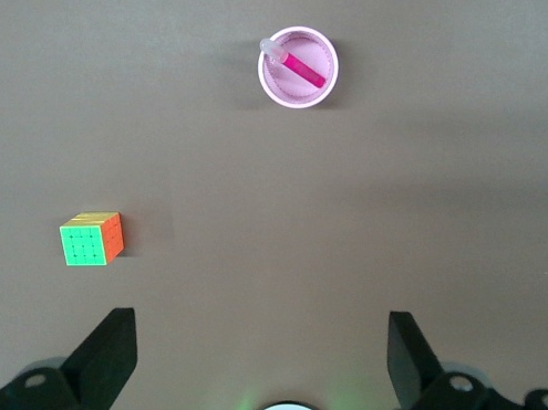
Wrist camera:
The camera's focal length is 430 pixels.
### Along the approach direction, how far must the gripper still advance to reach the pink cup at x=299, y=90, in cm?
Approximately 42.4 centimeters.

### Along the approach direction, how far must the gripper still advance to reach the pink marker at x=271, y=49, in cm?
Approximately 31.9 centimeters.

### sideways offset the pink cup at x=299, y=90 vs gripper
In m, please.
Should be 0.024 meters to the right.

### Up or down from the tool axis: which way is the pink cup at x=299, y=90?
In the end effector's frame, pointing straight at the pink cup at x=299, y=90 requires the gripper to move up.

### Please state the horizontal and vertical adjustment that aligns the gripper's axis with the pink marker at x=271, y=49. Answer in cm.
It's 0.9 centimeters to the left and 17.2 centimeters up.

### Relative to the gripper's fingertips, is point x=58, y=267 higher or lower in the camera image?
Point x=58, y=267 is higher in the camera image.

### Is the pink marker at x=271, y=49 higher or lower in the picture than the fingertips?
The pink marker at x=271, y=49 is higher in the picture.

